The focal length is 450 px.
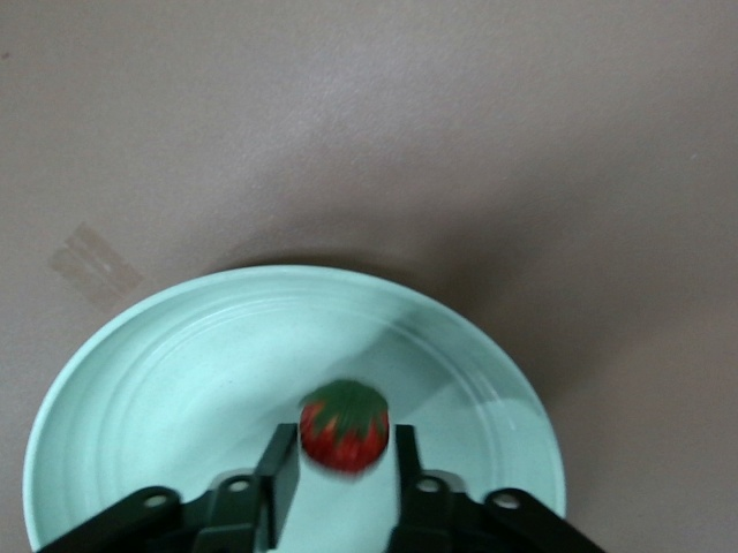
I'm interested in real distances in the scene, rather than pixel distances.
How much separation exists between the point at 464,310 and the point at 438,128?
68 millimetres

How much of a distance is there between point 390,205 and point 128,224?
0.097 m

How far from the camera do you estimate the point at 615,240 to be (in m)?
0.166

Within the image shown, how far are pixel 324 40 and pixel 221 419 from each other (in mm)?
146

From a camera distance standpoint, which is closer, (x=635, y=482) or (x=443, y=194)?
(x=443, y=194)

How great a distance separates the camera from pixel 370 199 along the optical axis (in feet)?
0.532

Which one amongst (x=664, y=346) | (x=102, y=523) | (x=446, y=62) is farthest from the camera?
(x=664, y=346)

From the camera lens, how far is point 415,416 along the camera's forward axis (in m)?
0.177

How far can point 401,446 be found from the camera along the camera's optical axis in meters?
0.143

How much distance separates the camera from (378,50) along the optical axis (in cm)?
15.1

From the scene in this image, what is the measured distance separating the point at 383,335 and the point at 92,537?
102 millimetres

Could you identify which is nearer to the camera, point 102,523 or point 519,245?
point 102,523

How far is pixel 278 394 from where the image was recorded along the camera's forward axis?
0.176 m

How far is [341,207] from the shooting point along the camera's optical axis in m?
0.163

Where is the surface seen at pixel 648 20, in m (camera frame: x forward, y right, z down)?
(0.149, 0.093, -0.088)

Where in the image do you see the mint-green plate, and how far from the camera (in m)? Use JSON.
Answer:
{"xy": [151, 380], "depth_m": 0.169}

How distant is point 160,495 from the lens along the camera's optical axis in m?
0.109

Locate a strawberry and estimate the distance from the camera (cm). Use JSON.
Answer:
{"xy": [345, 427], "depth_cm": 14.4}

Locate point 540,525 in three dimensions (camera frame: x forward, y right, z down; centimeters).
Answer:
(9.9, 3.8, 5.5)
